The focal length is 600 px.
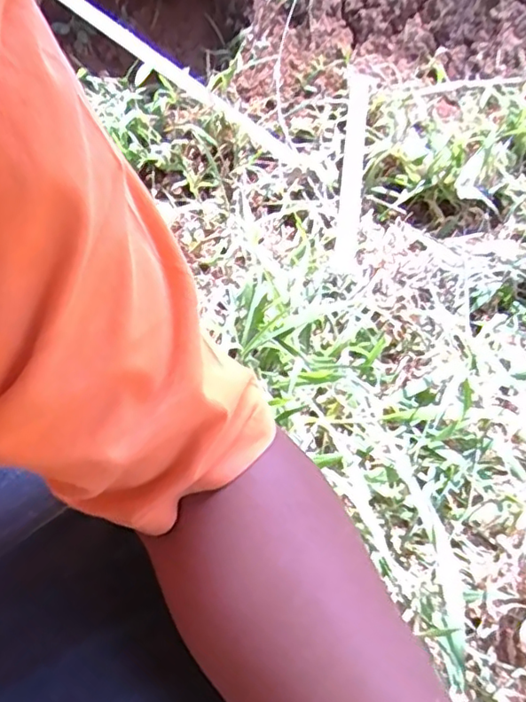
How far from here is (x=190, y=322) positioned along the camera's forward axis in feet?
0.797

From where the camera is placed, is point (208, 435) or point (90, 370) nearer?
point (90, 370)

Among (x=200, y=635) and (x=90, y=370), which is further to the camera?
(x=200, y=635)

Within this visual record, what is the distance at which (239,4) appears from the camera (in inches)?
46.01

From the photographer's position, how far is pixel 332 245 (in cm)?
85.6

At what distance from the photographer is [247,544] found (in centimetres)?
25.3

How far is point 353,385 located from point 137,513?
435 millimetres

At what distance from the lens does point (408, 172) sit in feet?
3.074

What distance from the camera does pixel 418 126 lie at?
986mm

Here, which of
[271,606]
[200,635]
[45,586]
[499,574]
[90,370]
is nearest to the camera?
[90,370]

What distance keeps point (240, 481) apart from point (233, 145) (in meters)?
0.846

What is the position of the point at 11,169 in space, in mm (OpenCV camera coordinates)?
(-71, -51, 169)

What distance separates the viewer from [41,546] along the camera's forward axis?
1.020ft

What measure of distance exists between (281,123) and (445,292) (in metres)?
0.470

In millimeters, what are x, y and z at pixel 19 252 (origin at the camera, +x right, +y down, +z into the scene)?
(-73, -29, 179)

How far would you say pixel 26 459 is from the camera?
0.221 m

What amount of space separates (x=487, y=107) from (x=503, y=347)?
497 millimetres

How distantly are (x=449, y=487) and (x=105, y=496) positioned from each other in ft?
1.402

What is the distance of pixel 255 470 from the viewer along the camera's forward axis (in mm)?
272

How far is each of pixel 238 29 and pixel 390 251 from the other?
641mm

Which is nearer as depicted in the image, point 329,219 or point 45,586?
point 45,586

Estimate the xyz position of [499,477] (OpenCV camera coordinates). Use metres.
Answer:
(0.252, 0.135, 0.647)

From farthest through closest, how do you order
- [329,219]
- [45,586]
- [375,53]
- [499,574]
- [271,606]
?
[375,53] > [329,219] > [499,574] > [45,586] > [271,606]
